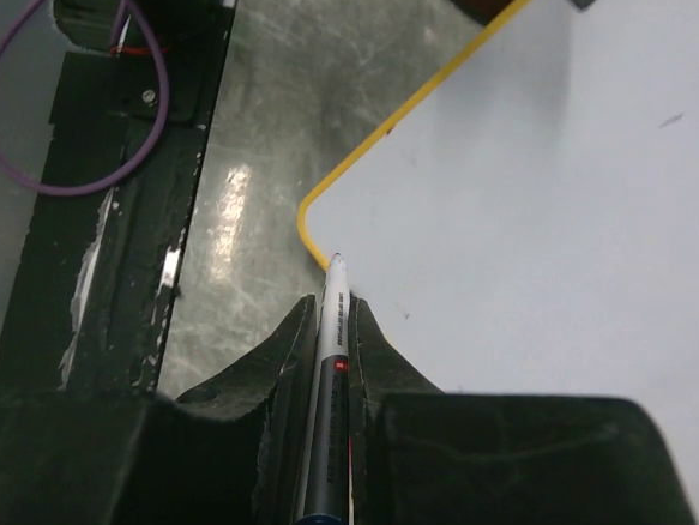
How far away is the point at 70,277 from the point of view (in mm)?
359

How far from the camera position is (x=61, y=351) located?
35.0cm

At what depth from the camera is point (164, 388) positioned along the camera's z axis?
1.169 feet

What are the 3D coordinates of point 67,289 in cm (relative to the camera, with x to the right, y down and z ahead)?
(-21.5, 2.1, 35.7)

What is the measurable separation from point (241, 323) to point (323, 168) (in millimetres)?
142

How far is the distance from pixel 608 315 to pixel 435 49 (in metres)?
0.277

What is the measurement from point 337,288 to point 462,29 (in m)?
0.359

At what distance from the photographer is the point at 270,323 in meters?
0.370

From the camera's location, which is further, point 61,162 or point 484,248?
point 61,162

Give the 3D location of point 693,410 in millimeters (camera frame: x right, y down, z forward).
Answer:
(197, 85, 269)

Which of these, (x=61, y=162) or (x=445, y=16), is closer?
(x=61, y=162)

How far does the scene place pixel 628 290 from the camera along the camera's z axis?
264 millimetres

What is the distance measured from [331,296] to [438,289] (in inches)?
6.73

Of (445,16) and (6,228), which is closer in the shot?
(6,228)

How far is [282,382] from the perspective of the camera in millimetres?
85

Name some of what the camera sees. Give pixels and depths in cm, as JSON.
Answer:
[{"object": "marker", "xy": [332, 362], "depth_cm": 12.6}]

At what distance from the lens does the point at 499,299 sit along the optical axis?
29.9cm

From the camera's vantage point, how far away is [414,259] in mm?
316
